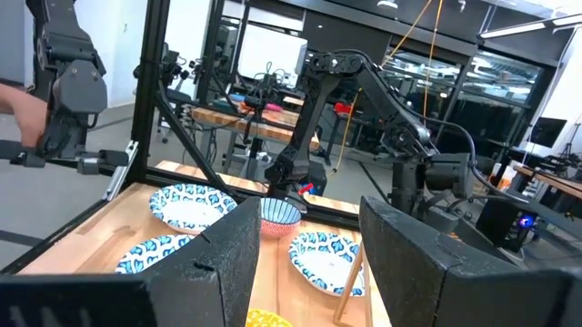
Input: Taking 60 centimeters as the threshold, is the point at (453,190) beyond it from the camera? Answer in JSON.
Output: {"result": false}
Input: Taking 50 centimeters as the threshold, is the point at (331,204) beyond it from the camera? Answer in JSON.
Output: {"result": true}
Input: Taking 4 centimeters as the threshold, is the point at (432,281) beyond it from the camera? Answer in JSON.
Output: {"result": true}
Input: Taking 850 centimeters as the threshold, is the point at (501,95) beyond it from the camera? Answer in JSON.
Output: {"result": false}
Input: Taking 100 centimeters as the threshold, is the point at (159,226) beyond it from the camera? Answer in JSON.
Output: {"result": false}
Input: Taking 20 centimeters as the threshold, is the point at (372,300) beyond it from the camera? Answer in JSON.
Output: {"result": true}
